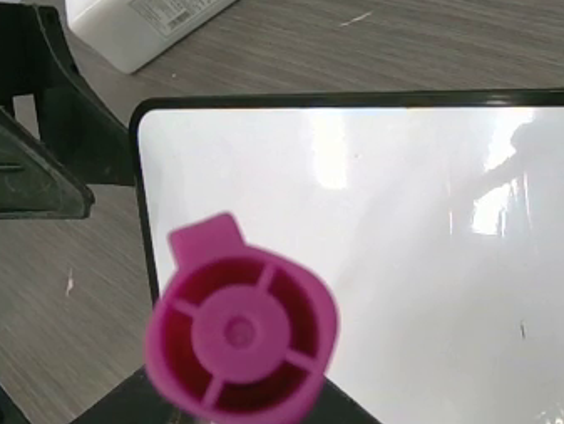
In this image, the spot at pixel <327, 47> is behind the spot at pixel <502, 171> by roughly 0.234 meters.
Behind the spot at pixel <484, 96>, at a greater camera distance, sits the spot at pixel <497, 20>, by 0.177 meters.
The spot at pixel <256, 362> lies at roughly 0.064 meters from the camera.
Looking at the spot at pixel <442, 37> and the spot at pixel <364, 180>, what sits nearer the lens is the spot at pixel <364, 180>.
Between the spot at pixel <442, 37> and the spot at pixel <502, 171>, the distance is 0.213 meters.
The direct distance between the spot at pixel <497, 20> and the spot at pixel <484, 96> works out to 0.202 meters.
